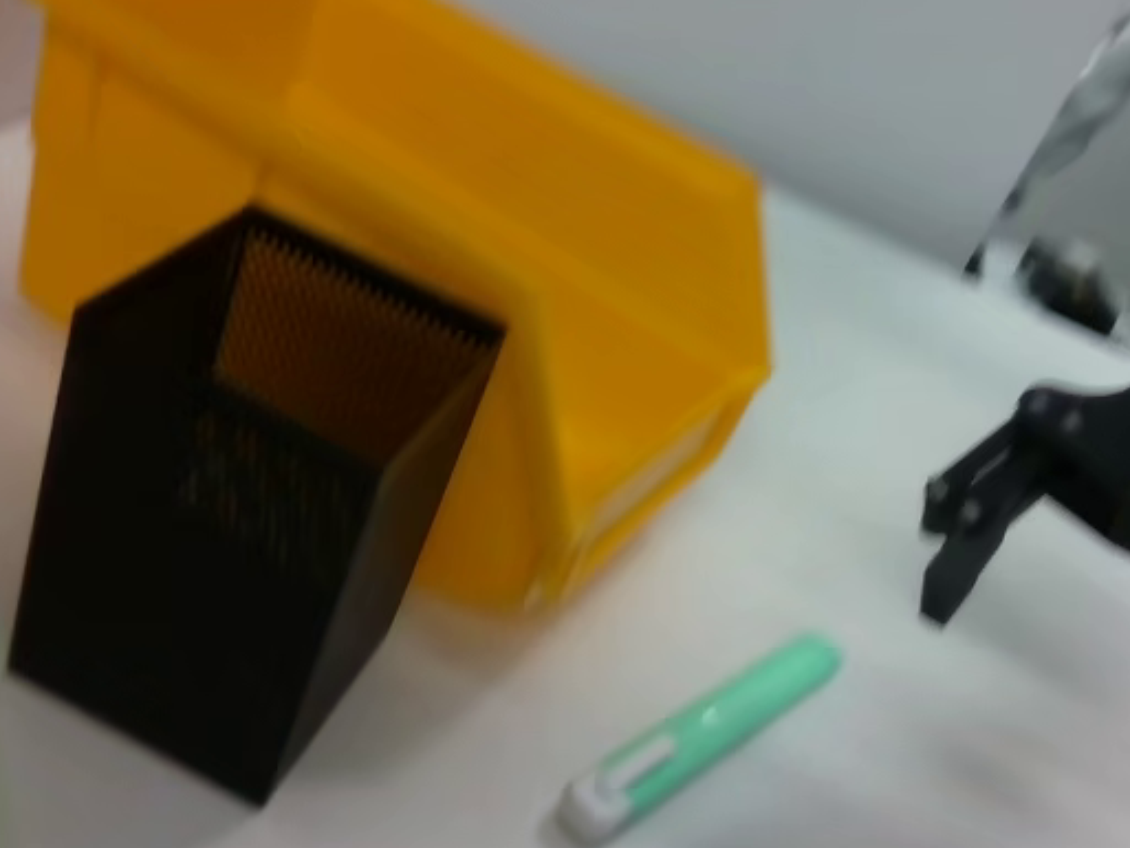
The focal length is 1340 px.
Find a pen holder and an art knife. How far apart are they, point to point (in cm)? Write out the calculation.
Pen holder: pixel (243, 496), depth ≈ 27.5 cm
Art knife: pixel (701, 734), depth ≈ 37.0 cm
Gap across the image ≈ 12.8 cm
Depth gap = 37.0 − 27.5 = 9.5 cm
Total distance = √(gap across the image² + depth gap²) = √(12.8² + 9.5²) = 15.9 cm
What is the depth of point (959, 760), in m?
0.416
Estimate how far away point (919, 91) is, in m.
0.759
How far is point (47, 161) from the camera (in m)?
0.404
